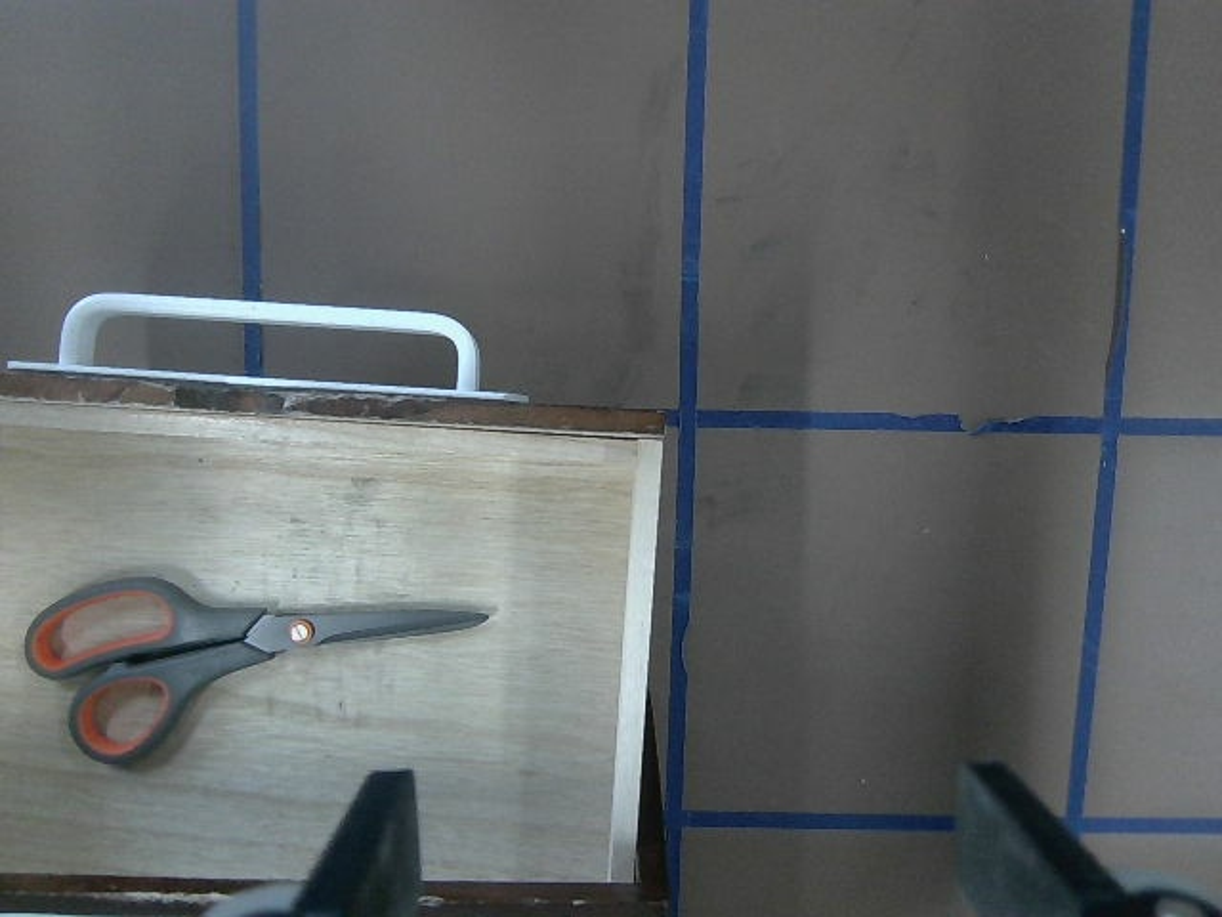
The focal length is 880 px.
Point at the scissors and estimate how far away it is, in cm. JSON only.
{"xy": [159, 644], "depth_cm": 38.4}
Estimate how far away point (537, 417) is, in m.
0.32
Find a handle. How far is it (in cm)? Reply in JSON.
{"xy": [107, 621], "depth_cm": 38.7}
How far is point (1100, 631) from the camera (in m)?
0.52
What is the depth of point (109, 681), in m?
0.38
